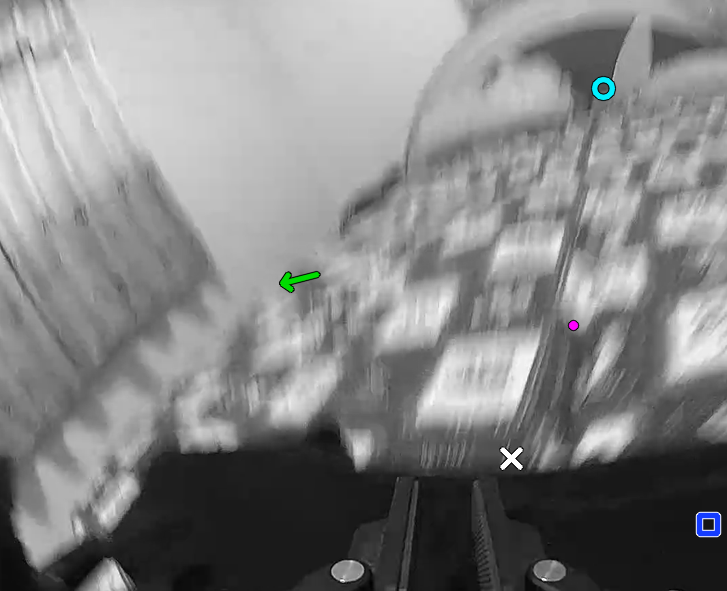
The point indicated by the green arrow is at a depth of 0.898 metres.
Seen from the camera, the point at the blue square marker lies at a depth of 0.075 metres.
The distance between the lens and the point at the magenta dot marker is 0.249 metres.
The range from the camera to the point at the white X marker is 0.182 metres.
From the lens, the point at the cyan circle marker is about 1.306 metres away.
